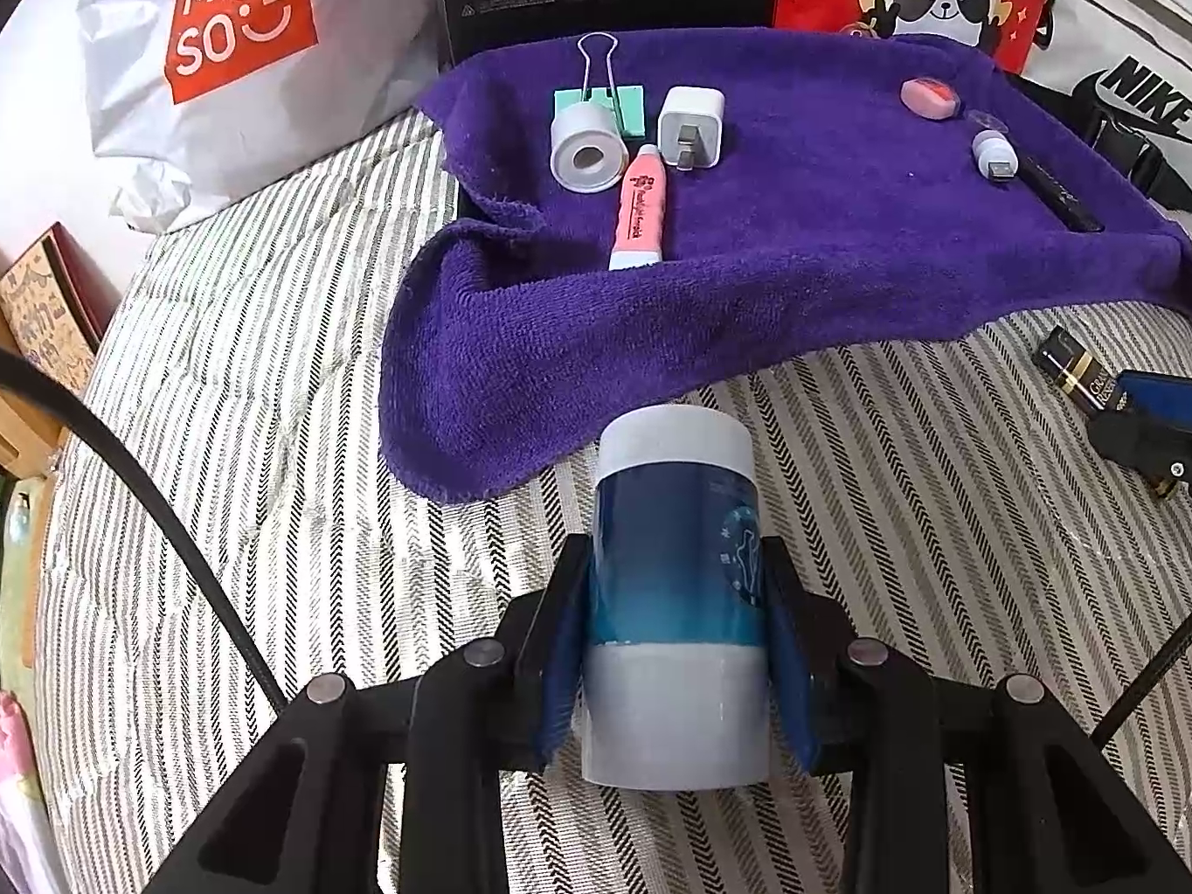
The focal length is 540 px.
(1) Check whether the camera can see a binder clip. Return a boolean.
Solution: true
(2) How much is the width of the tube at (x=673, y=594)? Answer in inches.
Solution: 1.3
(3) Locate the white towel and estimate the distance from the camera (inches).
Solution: not in view
